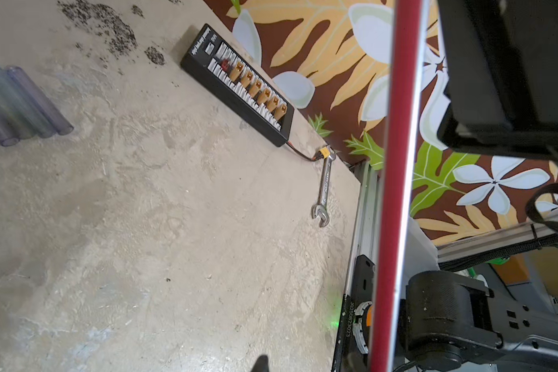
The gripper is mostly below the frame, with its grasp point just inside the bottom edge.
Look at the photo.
Prompt: how far ahead along the gripper direction is the small steel open-ended spanner at column 319, row 211
I need it in cm. A rough figure will do. Digits only.
Response: 28

Prompt: Identify whether the small steel open-ended spanner at column 319, row 211 is left or right of the gripper in the image.
Response: right

